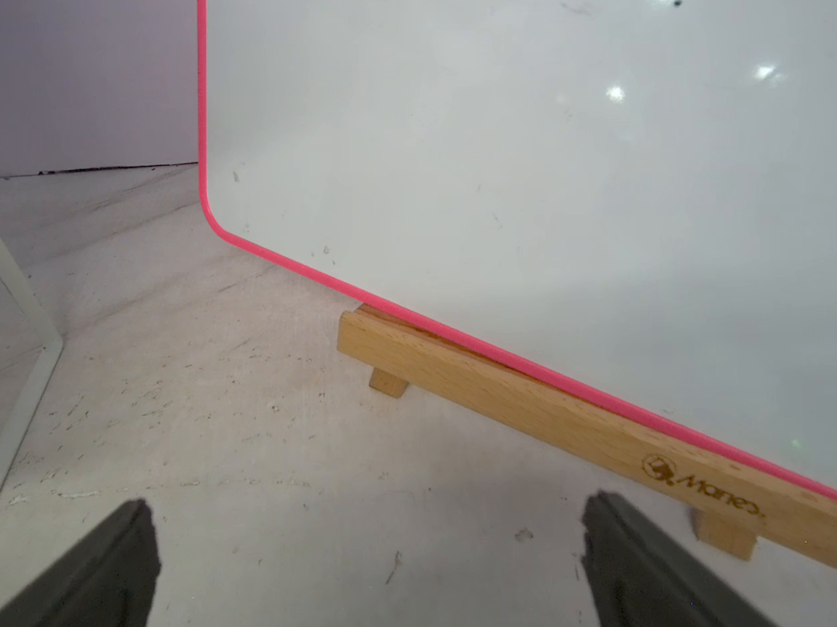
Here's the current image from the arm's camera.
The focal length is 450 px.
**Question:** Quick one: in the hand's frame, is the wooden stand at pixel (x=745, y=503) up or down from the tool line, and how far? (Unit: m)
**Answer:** 0.048 metres down

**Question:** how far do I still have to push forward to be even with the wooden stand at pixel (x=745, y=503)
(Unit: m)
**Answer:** 0.041 metres

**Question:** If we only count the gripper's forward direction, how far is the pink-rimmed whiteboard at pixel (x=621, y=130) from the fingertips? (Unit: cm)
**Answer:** 9.4 centimetres

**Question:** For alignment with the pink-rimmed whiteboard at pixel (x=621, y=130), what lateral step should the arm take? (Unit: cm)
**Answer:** 8.5 centimetres to the right

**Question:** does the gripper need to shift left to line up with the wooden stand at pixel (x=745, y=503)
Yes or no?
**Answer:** no

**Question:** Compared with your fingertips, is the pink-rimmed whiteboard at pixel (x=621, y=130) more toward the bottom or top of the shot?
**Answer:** top

